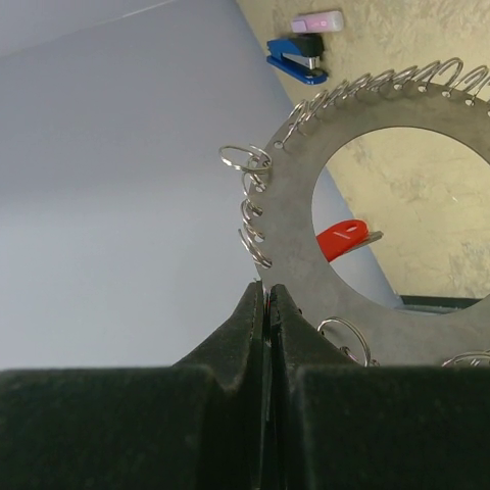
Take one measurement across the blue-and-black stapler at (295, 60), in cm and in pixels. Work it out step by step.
Physical size ~ 6.2 cm
Opposite edges: (293, 37), (298, 80)
Size in the image = sqrt((298 - 293)**2 + (80 - 37)**2) = 43 px
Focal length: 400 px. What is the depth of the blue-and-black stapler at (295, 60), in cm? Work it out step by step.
Depth = focal length * physical size / size in the image = 400 * 6.2 / 43 = 57.7 cm
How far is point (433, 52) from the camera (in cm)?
41.3
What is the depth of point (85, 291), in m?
0.691
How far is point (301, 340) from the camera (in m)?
0.091
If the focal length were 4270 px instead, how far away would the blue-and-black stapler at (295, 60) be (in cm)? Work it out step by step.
Depth = focal length * physical size / size in the image = 4270 * 6.2 / 43 = 615.7 cm
